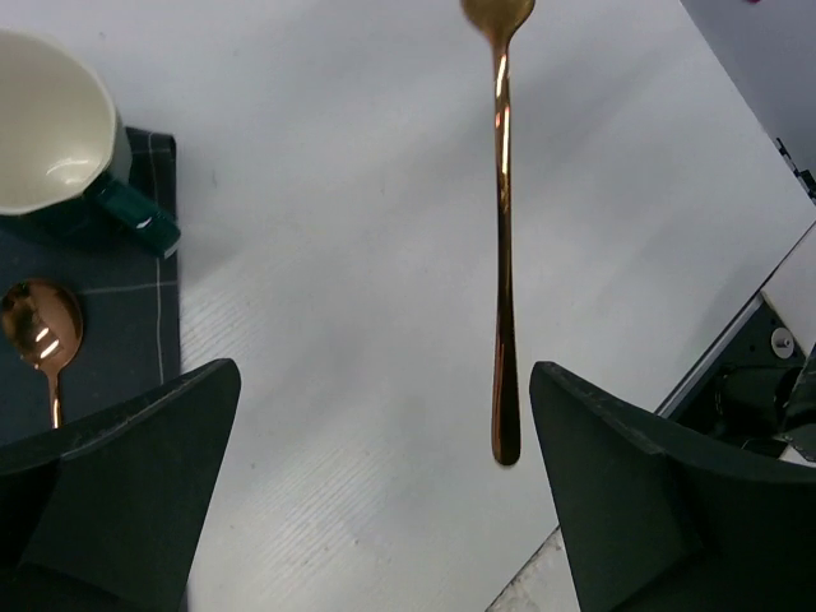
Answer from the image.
If one arm comes in from the left edge of the photo and another from the right, which arm is farther from the mug, left or right? -> Right
From the camera's point of view, which way should the gripper move to get away from the mug, right or left? -> Right
